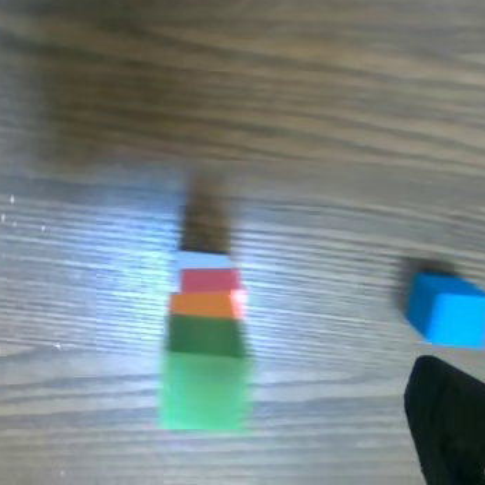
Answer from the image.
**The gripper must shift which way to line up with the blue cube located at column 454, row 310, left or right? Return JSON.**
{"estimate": "right"}

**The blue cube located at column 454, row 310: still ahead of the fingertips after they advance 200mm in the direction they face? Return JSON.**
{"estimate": false}

